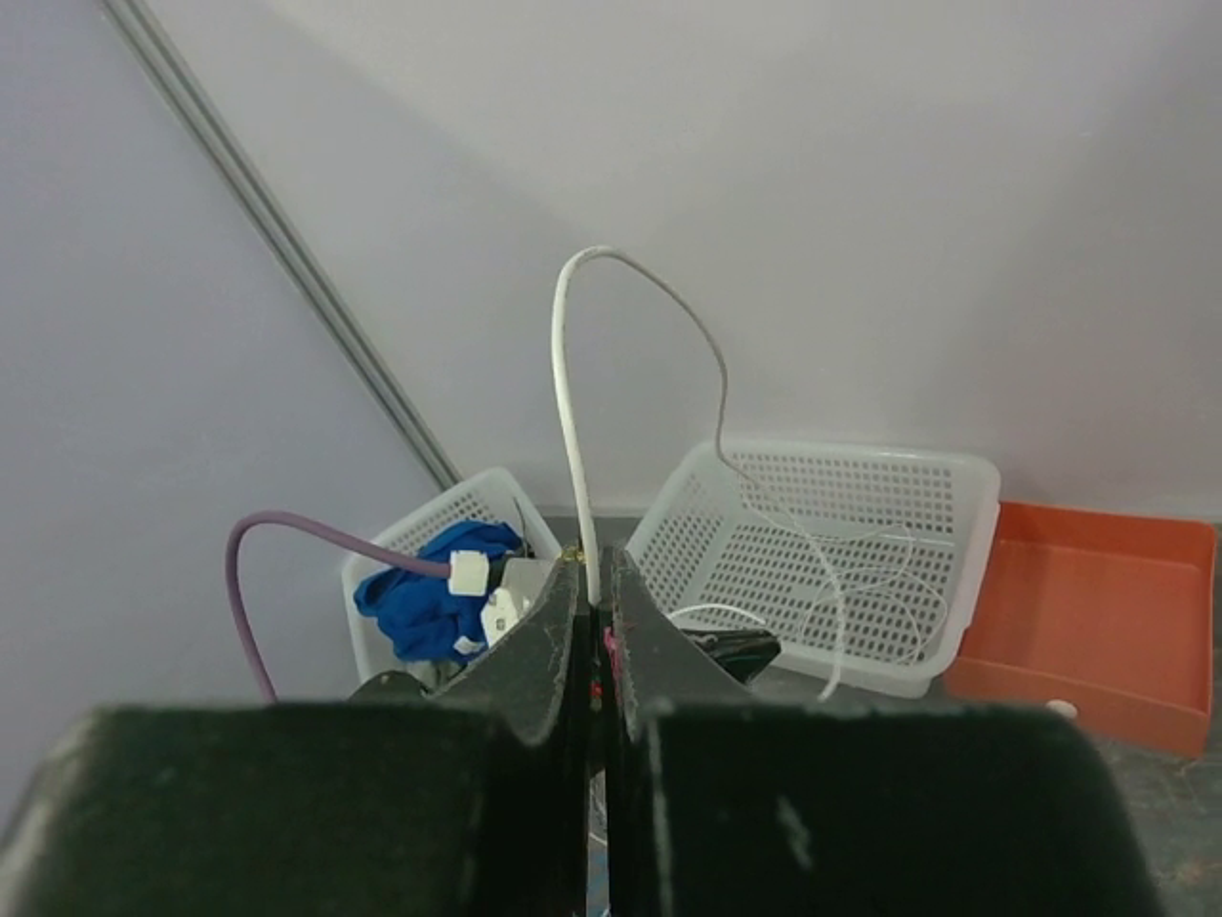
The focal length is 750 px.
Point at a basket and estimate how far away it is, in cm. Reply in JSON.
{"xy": [902, 524], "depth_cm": 81.4}
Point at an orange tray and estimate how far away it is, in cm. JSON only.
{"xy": [1093, 619], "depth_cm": 67.6}
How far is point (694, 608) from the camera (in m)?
0.854
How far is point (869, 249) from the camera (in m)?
0.675
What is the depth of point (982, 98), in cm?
56.1
